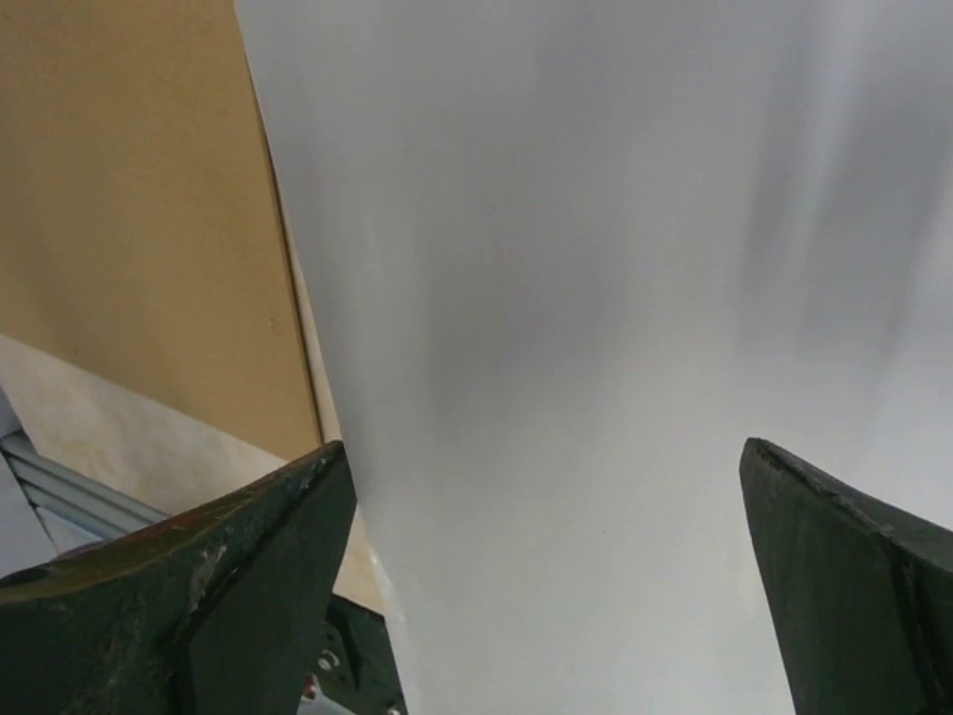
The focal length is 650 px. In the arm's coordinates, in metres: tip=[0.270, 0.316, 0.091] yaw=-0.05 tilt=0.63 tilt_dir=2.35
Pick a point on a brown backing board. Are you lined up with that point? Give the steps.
Brown backing board: at (107, 200)
Where the gripper would land, going straight down: (662, 336)
Offset right in the picture ≈ -0.289 m
Offset up in the picture ≈ 0.014 m
Picture right, in the arm's axes = (cos(yaw), sin(yaw)) = (cos(-0.05), sin(-0.05)) = (0.999, -0.050)
Picture up, in the arm's axes = (-sin(yaw), cos(yaw)) = (0.050, 0.999)
Move = offset right · picture right + offset up · picture up = -0.289 · (0.999, -0.050) + 0.014 · (0.050, 0.999) = (-0.288, 0.028) m
New position = tip + move = (0.270, 0.316) + (-0.288, 0.028) = (-0.018, 0.344) m
Distance to move = √((-0.288)² + 0.028²) = 0.289 m
Lined up (within 0.02 m)? 0.289 ≥ 0.02, so no
